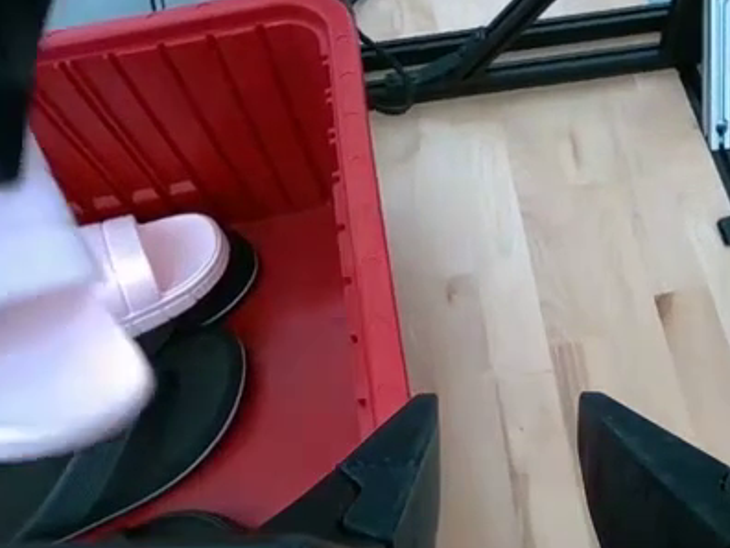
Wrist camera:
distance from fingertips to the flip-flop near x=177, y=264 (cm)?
40.6
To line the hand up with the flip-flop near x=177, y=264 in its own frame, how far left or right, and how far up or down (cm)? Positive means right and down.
(-22.0, 6.6)
